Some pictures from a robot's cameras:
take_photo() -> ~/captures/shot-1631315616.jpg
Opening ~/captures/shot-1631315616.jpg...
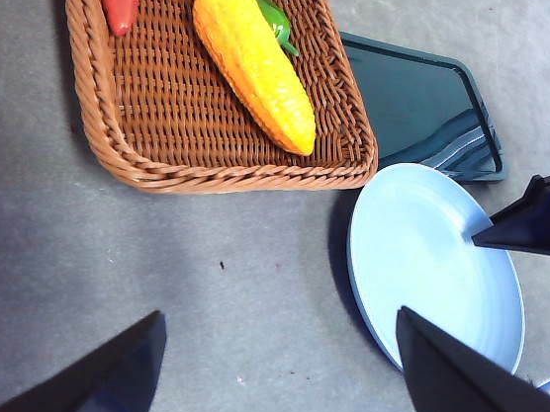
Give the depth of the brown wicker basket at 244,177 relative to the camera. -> 26 centimeters
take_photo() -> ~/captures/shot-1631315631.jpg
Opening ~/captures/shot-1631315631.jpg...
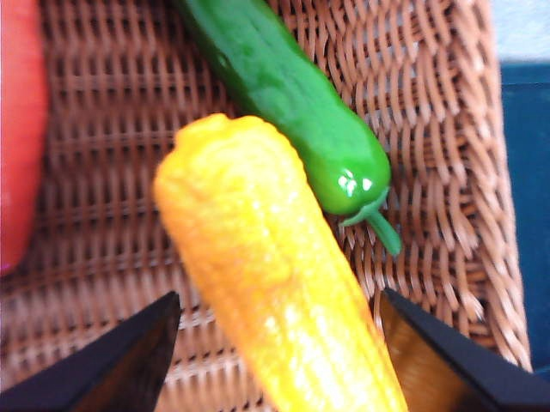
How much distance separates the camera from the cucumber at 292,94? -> 14 centimeters
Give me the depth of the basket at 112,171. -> 15 centimeters
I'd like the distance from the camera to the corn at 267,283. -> 11 centimeters
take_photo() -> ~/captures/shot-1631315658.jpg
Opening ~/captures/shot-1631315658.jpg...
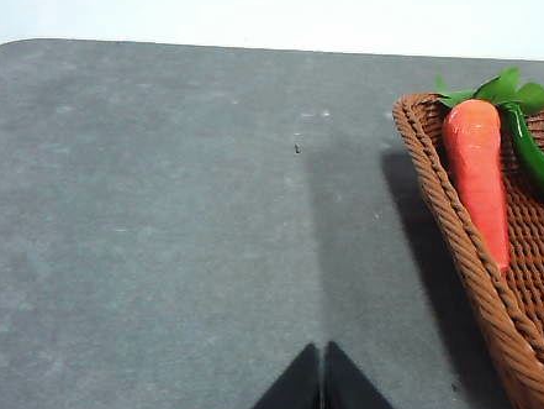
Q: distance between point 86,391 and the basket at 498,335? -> 18 centimeters
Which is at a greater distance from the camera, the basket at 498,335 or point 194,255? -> Point 194,255
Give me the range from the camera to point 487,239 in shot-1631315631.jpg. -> 13 centimeters
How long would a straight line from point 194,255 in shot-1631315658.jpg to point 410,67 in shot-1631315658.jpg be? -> 44 centimeters
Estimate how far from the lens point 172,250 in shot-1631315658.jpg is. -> 36 centimeters
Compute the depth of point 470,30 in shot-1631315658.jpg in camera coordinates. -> 71 centimeters
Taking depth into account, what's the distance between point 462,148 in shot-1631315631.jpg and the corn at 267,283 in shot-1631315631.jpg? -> 8 centimeters
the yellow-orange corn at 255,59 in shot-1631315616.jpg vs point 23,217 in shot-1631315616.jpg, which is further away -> The yellow-orange corn at 255,59 in shot-1631315616.jpg
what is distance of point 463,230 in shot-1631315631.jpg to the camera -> 13 centimeters
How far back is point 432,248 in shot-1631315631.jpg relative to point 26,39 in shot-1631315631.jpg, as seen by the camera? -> 3 centimeters
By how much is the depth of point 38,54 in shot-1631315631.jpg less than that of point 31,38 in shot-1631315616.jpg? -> 18 centimeters
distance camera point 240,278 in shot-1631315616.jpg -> 30 centimeters
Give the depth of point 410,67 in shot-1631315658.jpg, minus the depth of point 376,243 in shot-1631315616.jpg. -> 30 centimeters
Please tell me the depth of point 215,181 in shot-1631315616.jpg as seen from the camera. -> 25 centimeters
